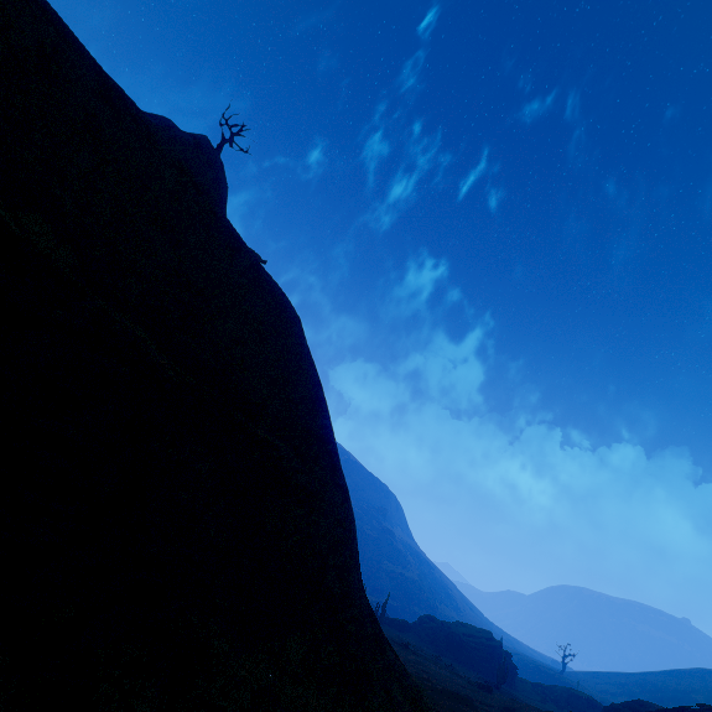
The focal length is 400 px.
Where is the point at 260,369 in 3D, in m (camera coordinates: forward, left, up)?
(14.22, 3.41, -0.48)

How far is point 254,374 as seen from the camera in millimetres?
13901

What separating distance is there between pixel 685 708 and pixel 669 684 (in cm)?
8425

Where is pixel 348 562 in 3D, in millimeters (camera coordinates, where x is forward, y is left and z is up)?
(12074, 242, -6280)

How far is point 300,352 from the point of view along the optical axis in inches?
650

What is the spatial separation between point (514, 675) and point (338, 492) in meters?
60.8

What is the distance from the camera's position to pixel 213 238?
48.9ft

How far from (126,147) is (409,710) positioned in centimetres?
1571

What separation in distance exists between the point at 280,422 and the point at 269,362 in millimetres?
2418

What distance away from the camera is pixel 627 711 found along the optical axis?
105 ft

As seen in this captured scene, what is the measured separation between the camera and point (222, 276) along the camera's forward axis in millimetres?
14956

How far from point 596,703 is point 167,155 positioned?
253ft

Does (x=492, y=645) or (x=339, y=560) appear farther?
(x=492, y=645)

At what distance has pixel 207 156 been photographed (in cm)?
2307

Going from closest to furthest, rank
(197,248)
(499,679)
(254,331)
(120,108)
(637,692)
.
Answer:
1. (120,108)
2. (197,248)
3. (254,331)
4. (499,679)
5. (637,692)

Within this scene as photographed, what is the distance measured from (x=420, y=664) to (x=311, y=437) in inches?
1002

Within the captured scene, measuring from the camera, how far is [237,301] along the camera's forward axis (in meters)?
15.0

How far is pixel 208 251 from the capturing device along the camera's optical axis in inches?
573

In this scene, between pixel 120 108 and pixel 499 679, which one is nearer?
pixel 120 108

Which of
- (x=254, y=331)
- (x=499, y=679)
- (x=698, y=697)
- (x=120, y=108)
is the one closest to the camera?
(x=120, y=108)

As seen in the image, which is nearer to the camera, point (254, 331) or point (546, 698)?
point (254, 331)

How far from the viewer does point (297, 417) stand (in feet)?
48.0

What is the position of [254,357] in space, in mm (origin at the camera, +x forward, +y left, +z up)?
(14310, 3653, -36)
